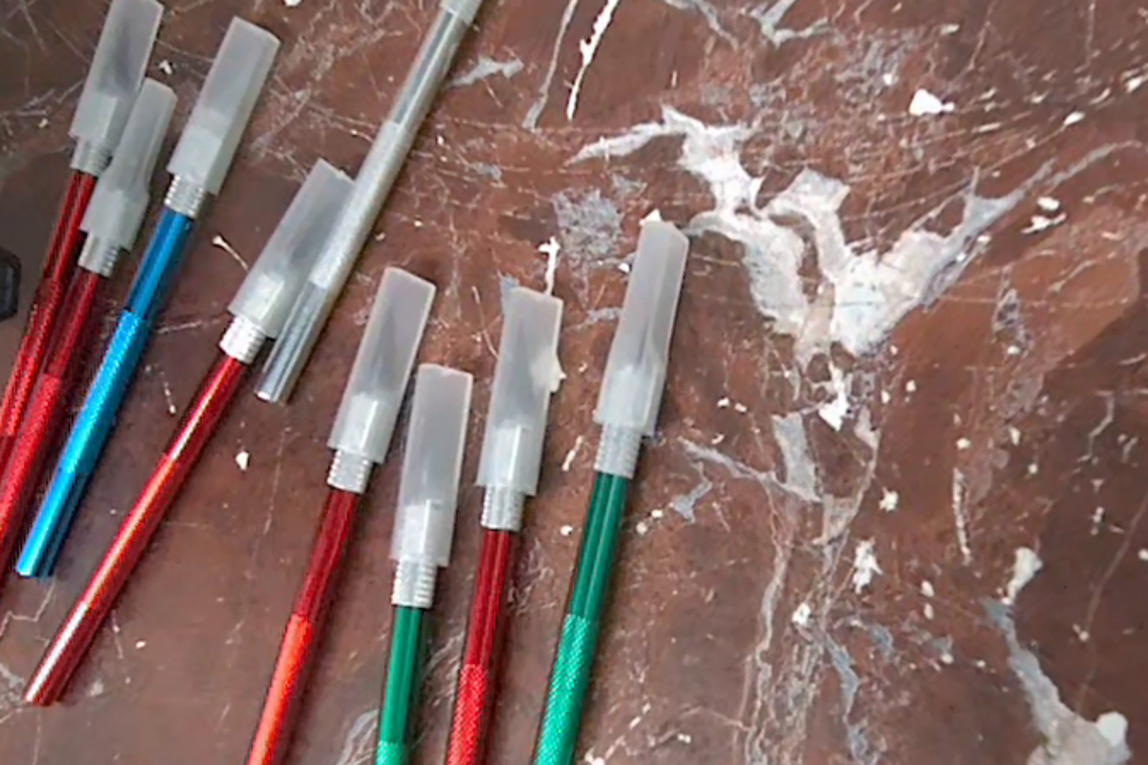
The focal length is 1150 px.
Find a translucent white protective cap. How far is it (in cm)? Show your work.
Position in the image: (241, 64)
Endpoints: (178, 210), (260, 27)
Span in pixels = √((260 - 178)² + (210 - 27)²) = 201 px
Physical span ≈ 4.7 cm
Depth = focal length · physical span / span in pixels = 1150 · 4.7 / 201 = 26.9 cm
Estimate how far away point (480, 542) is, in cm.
24.9
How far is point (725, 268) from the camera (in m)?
0.241
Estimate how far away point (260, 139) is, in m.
0.294
